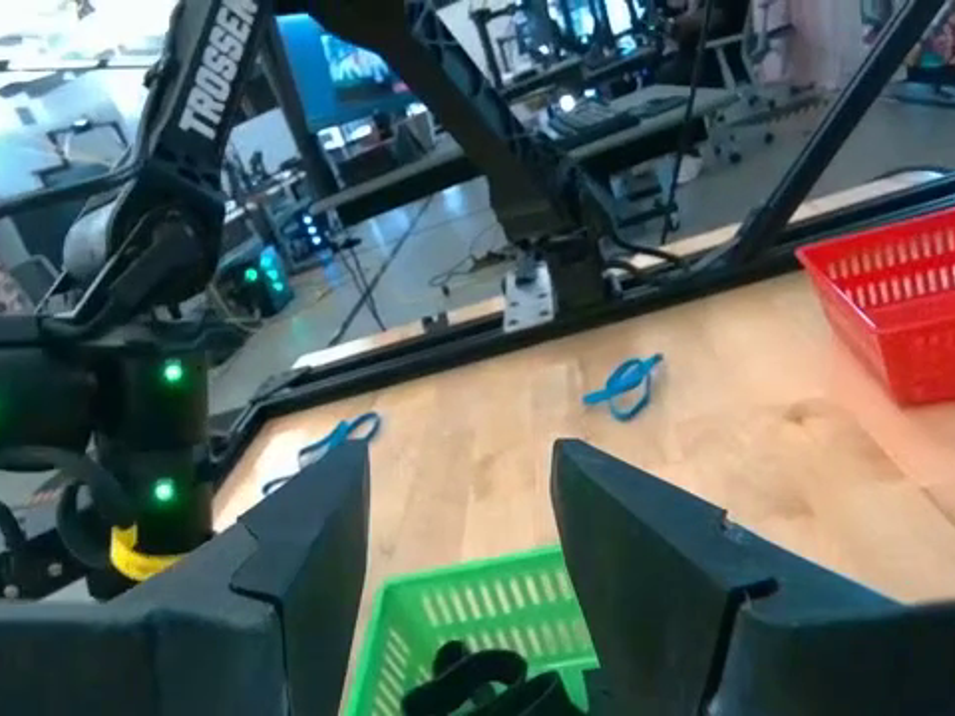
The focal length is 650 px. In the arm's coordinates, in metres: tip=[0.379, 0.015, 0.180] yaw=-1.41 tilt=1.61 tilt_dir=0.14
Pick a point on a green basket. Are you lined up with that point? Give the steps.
Green basket: pixel (462, 609)
Spot straight below the gripper: below the picture
Gap right in the picture ≈ -0.039 m
Gap up in the picture ≈ 0.145 m
Picture right, in the arm's axes = (cos(yaw), sin(yaw)) = (cos(-1.41), sin(-1.41)) = (0.160, -0.987)
Picture up, in the arm's axes = (-sin(yaw), cos(yaw)) = (0.987, 0.160)
Move = gap right × picture right + gap up × picture up = -0.039 × (0.160, -0.987) + 0.145 × (0.987, 0.160) = (0.137, 0.062) m
New position = tip + move = (0.379, 0.015) + (0.137, 0.062) = (0.516, 0.077) m
Distance to move = √(0.137² + 0.062²) = 0.150 m
Lined up (within 0.02 m)? 0.150 ≥ 0.02, so no
